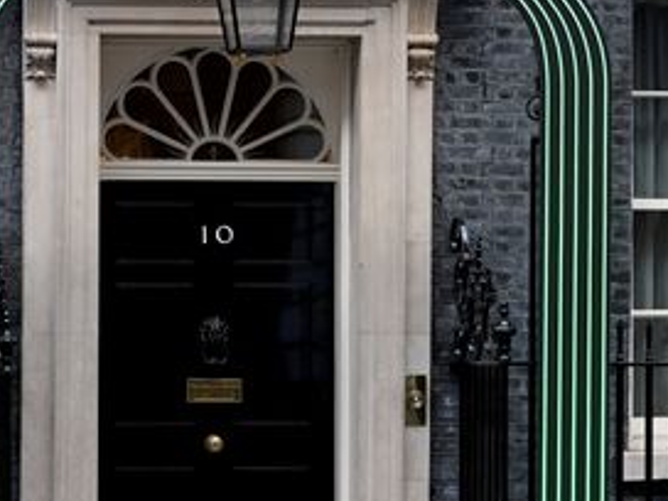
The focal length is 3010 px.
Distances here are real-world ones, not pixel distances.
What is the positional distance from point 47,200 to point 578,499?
269cm

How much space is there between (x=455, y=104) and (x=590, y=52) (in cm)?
148

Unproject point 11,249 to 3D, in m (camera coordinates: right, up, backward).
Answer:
(-1.39, 0.01, -12.97)

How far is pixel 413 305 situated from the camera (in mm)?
13214

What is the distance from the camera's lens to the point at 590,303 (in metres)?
11.9

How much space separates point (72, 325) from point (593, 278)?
2404mm

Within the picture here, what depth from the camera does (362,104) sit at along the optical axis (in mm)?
13194

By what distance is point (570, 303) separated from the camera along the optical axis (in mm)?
11911

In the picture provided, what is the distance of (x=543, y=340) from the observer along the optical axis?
11.9 metres

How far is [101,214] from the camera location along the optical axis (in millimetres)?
13344

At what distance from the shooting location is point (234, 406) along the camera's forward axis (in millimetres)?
13482

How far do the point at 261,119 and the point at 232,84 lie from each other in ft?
0.67

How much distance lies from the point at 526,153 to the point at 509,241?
1.31 ft

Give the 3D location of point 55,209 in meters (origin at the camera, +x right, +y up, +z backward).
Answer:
(-1.20, 0.17, -12.93)

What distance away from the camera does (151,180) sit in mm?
13385

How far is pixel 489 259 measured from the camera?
526 inches

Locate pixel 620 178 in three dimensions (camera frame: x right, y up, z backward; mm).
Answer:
(1276, 323, -13532)

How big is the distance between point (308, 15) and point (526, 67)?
103cm
